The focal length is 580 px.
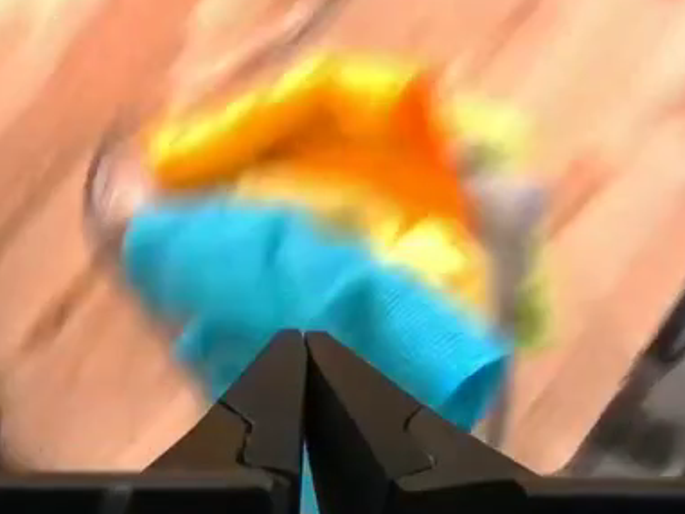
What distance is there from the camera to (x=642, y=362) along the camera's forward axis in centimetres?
43.2

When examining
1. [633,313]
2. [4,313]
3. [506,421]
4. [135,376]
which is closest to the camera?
[4,313]

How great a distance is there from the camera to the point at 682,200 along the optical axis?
0.434 meters

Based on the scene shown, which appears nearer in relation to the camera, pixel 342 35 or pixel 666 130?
pixel 342 35

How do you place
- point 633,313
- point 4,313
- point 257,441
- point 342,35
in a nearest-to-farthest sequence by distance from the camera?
point 257,441 < point 4,313 < point 342,35 < point 633,313

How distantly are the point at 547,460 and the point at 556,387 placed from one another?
0.161ft

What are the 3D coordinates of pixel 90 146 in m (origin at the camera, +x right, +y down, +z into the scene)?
(-0.121, -0.053, 0.266)

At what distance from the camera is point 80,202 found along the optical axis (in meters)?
0.266

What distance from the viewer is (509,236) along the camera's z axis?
0.375 meters

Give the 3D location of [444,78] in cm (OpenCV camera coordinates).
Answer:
(5.8, -10.3, 34.8)

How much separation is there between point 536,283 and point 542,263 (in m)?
0.013

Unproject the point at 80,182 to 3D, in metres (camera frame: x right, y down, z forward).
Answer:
(-0.126, -0.036, 0.265)

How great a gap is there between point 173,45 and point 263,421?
0.256 meters

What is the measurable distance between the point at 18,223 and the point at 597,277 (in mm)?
353

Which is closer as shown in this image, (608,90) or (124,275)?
(124,275)

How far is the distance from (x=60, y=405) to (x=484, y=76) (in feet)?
0.979

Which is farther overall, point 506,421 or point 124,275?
point 506,421

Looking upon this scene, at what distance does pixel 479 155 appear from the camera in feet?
1.184

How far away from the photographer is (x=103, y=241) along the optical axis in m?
0.272

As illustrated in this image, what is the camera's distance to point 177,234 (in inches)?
10.14

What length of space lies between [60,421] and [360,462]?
0.250 meters

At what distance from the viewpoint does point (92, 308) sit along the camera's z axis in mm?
271

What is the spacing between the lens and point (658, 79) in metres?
0.418
